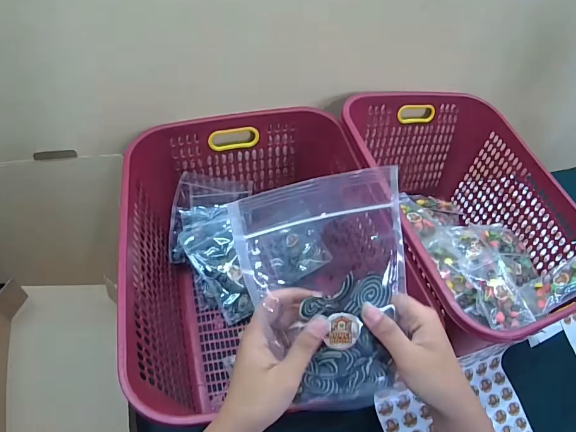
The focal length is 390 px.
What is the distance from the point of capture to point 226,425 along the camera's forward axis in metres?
0.29

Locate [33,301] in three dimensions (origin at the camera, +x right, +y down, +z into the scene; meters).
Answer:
(-0.574, 0.189, 0.719)

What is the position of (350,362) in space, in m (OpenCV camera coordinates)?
(0.056, 0.130, 0.324)

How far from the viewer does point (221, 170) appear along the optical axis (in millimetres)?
825

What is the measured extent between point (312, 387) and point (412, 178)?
2.495 ft

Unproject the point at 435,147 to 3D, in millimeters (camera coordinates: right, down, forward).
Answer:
(369, -174, 910)

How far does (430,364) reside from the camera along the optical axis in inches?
11.35

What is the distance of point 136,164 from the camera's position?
0.68 metres

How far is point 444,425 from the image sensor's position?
0.30 m

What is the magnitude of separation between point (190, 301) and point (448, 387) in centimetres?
63.8

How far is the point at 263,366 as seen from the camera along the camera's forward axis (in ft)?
0.98

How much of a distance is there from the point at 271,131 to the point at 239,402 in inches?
23.70

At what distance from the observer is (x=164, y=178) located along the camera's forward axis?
0.78 metres

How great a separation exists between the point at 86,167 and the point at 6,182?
0.639 feet

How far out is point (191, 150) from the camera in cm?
77.5

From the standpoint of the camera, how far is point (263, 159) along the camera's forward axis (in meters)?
0.83
